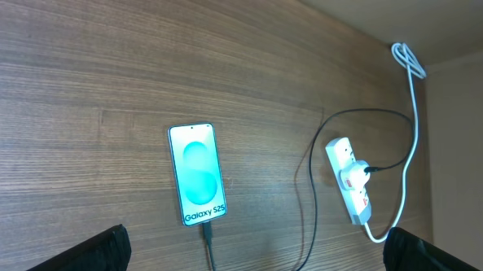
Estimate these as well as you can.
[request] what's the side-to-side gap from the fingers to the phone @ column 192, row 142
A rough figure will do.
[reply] 10cm left or so.
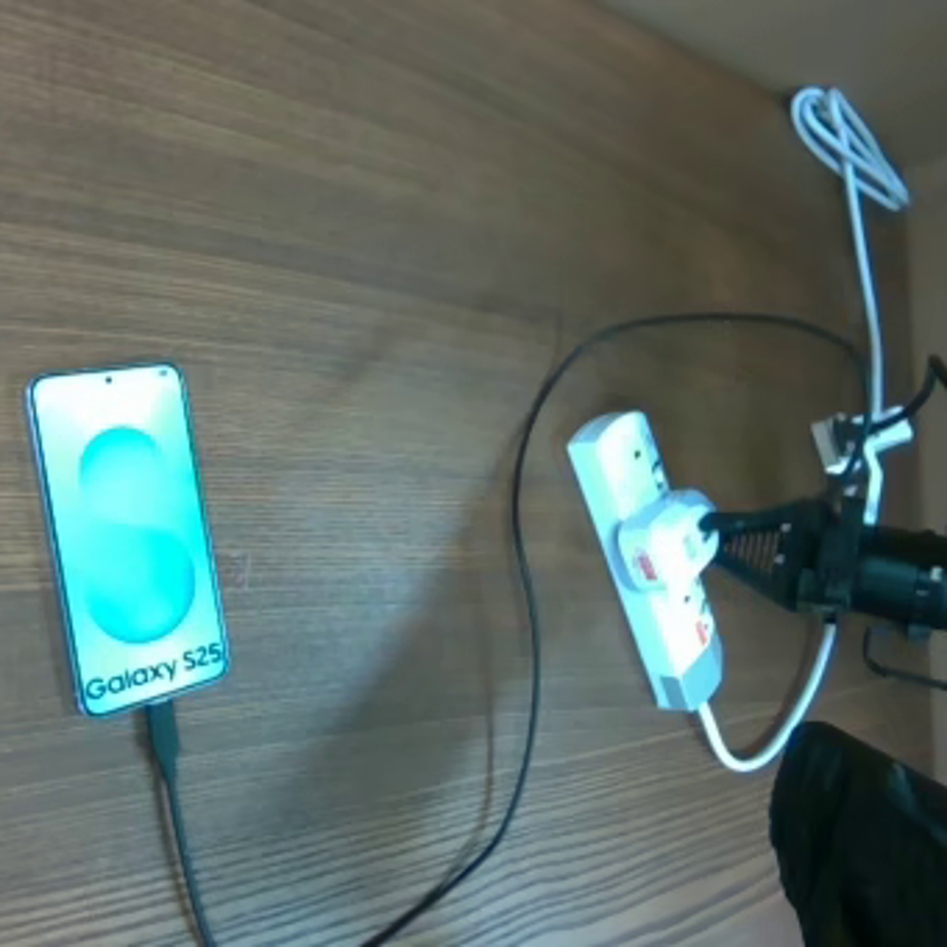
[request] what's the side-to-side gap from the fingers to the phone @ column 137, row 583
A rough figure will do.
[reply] 9cm left or so.
